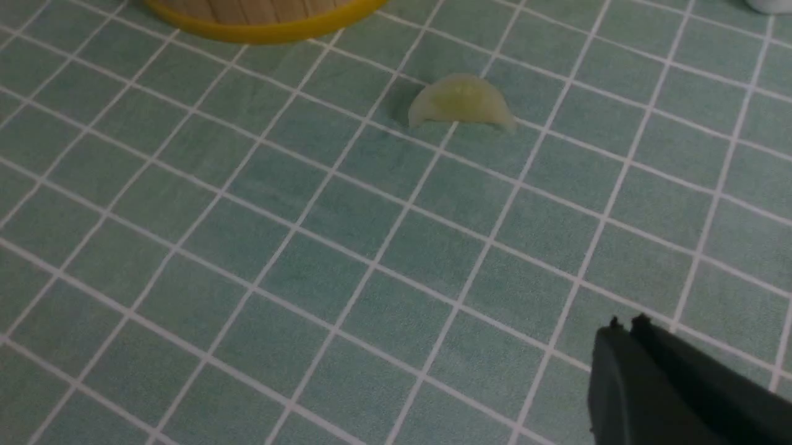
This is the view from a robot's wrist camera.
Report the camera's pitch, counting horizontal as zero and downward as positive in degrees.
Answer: 63°.
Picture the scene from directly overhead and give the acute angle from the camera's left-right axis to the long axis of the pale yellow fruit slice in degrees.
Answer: 6°.
